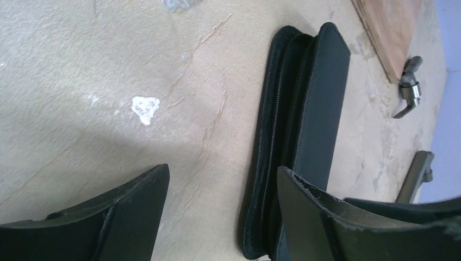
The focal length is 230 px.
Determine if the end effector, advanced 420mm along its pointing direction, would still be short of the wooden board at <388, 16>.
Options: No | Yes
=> No
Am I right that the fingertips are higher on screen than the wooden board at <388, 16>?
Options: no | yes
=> no
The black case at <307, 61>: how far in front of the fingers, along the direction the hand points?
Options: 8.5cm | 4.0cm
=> 8.5cm
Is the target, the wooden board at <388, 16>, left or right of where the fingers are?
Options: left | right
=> right
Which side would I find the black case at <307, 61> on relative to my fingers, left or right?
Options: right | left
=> right
